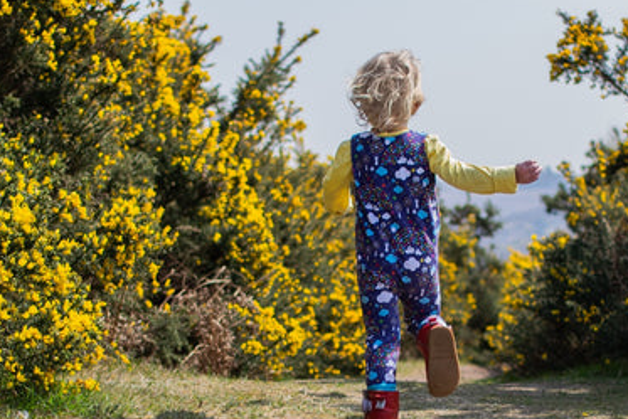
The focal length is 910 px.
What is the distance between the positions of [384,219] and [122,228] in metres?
1.69

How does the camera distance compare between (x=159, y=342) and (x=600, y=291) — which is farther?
(x=600, y=291)

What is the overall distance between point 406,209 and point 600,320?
7478 mm

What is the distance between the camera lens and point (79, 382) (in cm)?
487

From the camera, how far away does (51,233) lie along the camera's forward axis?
4814 millimetres

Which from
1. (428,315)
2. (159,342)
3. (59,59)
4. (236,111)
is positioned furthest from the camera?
(236,111)

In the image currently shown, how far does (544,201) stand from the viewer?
21.6 metres

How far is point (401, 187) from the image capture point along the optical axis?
179 inches

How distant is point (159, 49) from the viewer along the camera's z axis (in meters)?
7.26

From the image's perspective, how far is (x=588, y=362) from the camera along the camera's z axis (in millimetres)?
11704

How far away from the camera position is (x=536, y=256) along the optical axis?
13267mm

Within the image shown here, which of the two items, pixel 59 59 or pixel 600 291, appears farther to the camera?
pixel 600 291

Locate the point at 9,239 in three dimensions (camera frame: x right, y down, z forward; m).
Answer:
(-1.47, 0.15, 4.53)

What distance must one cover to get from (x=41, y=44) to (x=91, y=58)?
0.55 metres

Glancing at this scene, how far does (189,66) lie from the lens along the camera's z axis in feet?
29.7

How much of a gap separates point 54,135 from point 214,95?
12.6 feet

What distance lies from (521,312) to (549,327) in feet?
4.78

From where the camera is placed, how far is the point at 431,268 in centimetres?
453

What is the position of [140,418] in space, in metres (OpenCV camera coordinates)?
(-0.84, 1.02, 4.56)

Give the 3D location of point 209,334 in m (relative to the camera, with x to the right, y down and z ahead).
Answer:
(-0.86, 1.04, 7.68)

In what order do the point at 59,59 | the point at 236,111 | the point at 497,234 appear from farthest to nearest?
1. the point at 497,234
2. the point at 236,111
3. the point at 59,59

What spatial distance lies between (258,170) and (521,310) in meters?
5.87
